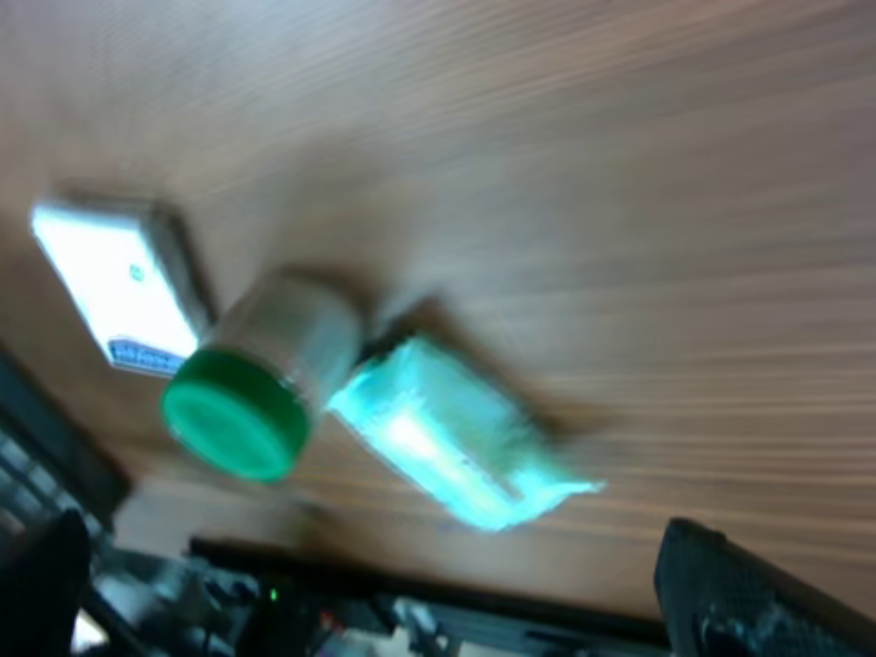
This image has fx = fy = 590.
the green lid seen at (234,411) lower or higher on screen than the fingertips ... higher
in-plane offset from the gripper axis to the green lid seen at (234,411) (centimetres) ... left by 5.6; down by 5.9
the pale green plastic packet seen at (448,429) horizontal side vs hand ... right
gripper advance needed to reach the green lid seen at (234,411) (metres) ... 0.131
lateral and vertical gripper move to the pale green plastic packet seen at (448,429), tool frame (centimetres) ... right by 3.4; down by 8.8
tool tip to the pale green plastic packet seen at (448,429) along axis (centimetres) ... 16.0
